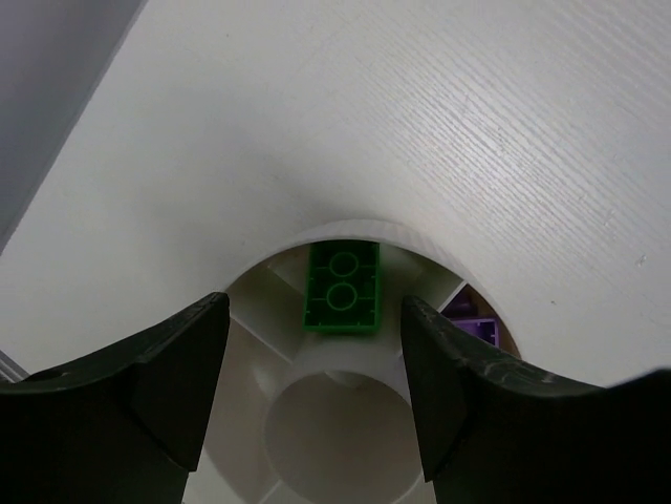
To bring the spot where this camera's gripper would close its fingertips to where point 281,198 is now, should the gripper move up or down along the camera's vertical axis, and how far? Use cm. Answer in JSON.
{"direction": "up", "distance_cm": 5.2}

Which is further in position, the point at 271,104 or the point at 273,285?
the point at 271,104

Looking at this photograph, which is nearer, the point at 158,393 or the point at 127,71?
the point at 158,393

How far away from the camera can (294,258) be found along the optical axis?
24.0cm

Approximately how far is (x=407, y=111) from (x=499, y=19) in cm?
6.7

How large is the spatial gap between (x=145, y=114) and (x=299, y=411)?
20.8 centimetres

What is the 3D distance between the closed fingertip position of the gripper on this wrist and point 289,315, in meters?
0.061

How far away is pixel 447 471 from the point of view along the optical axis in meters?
0.089

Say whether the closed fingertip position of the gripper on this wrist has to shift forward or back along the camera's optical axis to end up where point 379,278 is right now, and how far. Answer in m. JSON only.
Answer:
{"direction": "forward", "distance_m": 0.021}

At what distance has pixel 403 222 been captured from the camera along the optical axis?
24.9cm

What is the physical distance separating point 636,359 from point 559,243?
0.086m

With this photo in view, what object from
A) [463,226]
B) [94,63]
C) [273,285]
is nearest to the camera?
[273,285]

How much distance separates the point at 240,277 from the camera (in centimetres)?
18.5

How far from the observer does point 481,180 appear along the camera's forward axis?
0.779ft

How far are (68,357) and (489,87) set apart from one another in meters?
0.341

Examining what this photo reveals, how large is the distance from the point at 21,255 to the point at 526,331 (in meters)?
0.351

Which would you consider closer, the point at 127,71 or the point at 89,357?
the point at 89,357

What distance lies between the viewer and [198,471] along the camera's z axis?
30.9 cm

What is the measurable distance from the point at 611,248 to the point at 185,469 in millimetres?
245

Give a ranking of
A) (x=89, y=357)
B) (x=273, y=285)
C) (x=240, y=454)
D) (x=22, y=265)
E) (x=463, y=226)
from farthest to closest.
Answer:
(x=22, y=265) → (x=463, y=226) → (x=273, y=285) → (x=240, y=454) → (x=89, y=357)

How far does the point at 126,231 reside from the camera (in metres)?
0.279

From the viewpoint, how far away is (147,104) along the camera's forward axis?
0.850 ft

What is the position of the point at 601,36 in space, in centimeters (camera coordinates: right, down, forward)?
(14.4, -11.5, 21.4)

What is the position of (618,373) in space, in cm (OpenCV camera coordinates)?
(17.7, 7.1, 24.7)

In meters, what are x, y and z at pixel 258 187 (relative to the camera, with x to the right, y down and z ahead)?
(-0.043, -0.043, 0.258)

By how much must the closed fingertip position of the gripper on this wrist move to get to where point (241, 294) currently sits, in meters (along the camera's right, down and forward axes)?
(-0.033, 0.001, 0.036)

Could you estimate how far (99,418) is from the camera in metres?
0.067
